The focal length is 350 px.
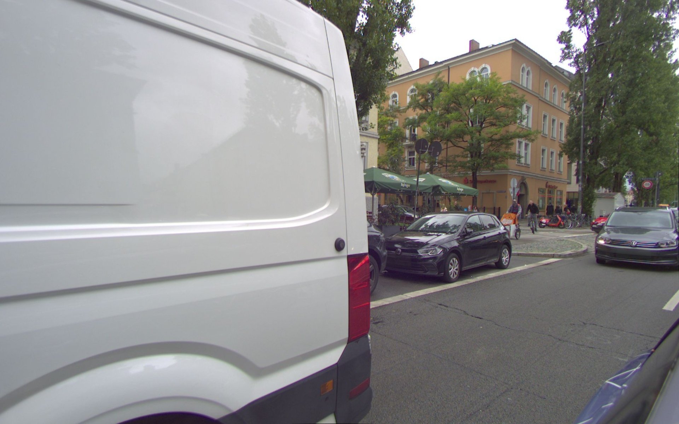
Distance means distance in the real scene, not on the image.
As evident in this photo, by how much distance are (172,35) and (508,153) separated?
3456 centimetres

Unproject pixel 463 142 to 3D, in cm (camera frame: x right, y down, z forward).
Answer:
(1380, -674, 3780)

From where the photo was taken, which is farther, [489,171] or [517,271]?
[489,171]

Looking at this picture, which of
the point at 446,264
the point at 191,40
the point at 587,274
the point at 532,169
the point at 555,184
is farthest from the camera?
the point at 555,184

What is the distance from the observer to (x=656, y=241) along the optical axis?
8900 millimetres

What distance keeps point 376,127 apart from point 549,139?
4633cm

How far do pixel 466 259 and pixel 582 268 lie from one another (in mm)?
3733

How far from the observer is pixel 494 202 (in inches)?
1384

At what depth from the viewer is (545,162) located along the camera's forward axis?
40.5 meters

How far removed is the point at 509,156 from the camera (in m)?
31.4

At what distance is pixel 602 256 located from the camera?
9.76 m

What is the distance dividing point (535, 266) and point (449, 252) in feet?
11.6

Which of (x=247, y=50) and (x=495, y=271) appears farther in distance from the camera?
(x=495, y=271)

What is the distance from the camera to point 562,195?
43.7m

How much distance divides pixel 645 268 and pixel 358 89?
11.0m

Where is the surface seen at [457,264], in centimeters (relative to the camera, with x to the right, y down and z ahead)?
(252, 113, 726)

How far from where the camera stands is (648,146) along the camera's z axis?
33.4m

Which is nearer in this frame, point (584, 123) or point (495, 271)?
point (495, 271)

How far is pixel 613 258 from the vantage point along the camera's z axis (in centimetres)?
946

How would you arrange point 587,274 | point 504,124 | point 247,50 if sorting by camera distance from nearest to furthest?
1. point 247,50
2. point 587,274
3. point 504,124

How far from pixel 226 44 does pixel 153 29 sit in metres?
0.22

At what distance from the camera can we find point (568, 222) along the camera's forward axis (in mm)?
25766

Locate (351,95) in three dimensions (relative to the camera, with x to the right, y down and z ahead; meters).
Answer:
(0.07, -0.49, 1.59)
